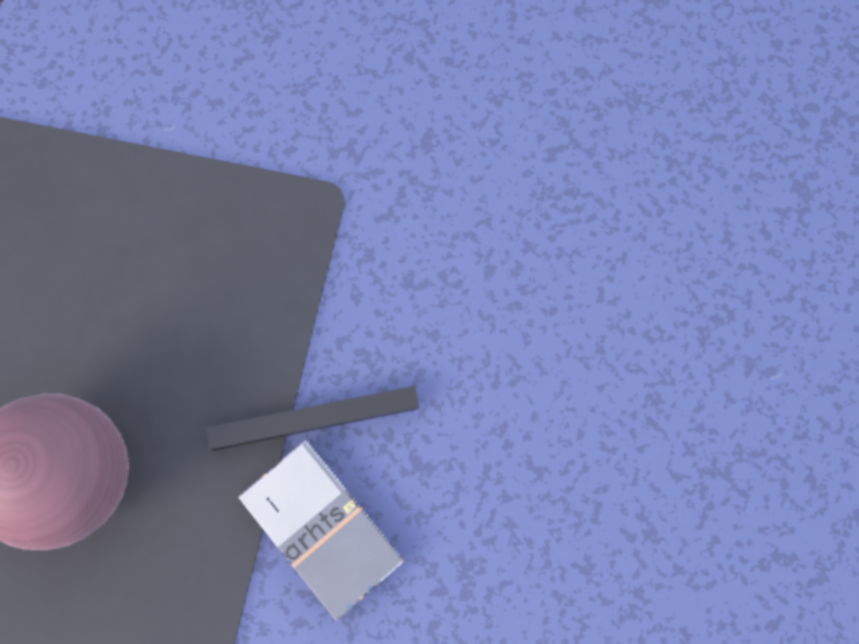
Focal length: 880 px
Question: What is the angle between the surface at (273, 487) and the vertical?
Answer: around 90 degrees

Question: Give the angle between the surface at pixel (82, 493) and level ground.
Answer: around 52 degrees

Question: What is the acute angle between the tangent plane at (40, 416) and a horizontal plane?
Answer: around 40 degrees

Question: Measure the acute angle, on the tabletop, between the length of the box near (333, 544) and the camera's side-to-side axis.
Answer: around 50 degrees

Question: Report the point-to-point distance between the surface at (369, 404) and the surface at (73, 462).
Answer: around 5 inches

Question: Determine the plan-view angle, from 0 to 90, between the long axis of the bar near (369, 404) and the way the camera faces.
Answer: around 80 degrees

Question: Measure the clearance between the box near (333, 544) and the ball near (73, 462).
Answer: around 2 inches

